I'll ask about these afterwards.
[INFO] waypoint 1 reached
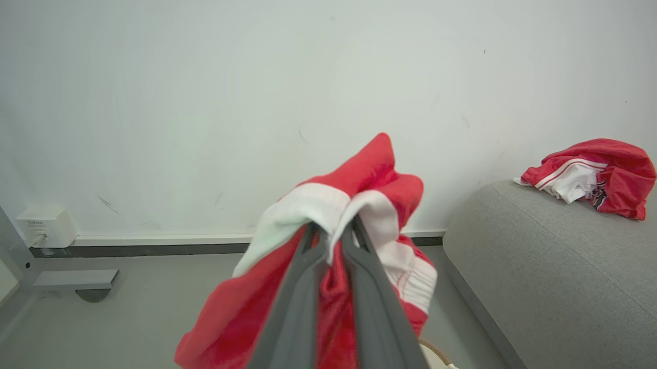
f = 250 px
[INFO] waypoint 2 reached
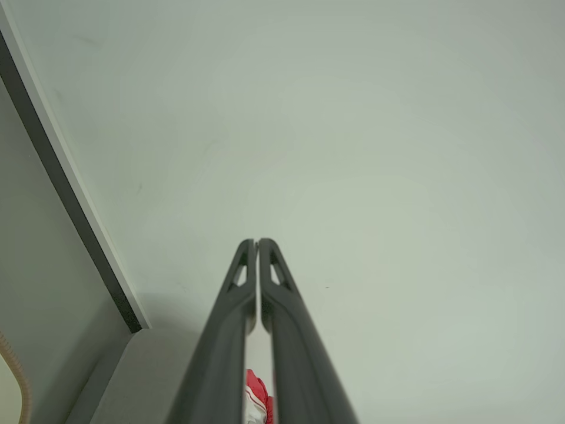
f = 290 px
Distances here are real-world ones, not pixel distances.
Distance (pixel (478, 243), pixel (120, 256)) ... 86.9 cm
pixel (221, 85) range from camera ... 52.1 cm
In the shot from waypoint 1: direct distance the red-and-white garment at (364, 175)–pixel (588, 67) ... 91.8 cm
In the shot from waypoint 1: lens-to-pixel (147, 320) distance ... 55.9 cm
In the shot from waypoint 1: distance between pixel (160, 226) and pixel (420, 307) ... 75.3 cm
